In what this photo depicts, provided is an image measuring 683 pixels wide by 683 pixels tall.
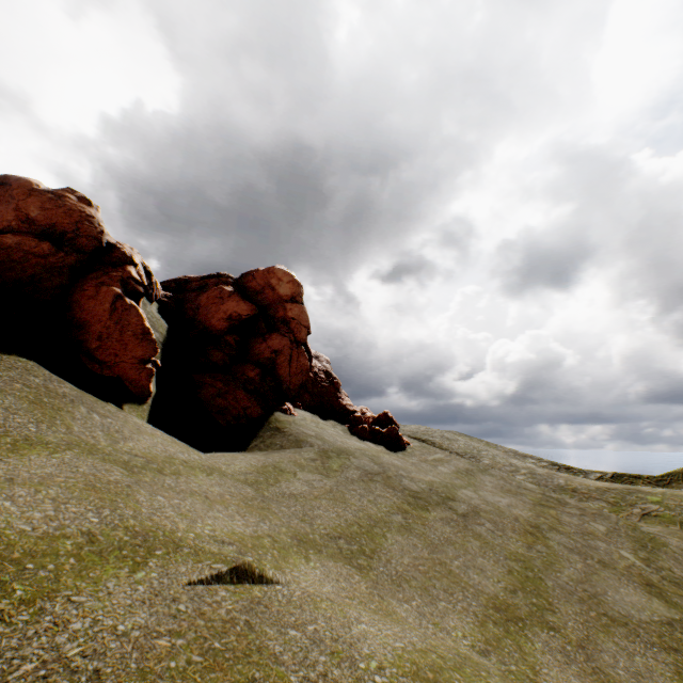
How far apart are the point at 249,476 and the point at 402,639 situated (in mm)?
5884

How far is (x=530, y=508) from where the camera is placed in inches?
534

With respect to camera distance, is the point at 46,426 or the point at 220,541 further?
the point at 46,426

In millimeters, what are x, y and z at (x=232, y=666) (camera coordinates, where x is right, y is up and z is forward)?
(-994, -2953, 3104)

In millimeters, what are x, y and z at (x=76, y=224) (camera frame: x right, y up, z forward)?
(-7681, 3384, 9891)

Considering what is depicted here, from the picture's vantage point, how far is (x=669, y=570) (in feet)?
36.5

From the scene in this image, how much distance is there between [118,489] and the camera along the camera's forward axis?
5320 mm

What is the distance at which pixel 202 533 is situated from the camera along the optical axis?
5.23m

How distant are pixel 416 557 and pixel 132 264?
11.9 metres

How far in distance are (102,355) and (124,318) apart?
1267 mm

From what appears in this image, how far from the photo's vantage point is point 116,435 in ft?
24.8

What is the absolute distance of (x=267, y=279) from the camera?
19.7 metres

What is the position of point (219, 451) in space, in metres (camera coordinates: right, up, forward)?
(-4.15, -3.75, 11.60)

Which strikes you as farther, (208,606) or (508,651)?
(508,651)

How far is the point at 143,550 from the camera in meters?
4.16

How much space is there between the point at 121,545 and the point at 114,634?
4.31 feet

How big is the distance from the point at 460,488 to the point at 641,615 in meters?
5.88

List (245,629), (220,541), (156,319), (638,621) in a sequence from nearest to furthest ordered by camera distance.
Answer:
1. (245,629)
2. (220,541)
3. (638,621)
4. (156,319)

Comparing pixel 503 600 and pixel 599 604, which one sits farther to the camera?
pixel 599 604

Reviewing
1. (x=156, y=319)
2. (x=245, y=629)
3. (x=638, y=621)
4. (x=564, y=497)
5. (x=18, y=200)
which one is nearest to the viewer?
(x=245, y=629)

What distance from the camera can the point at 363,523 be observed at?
8711 mm

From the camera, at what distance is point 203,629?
3.37 meters

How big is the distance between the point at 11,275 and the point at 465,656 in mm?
12766
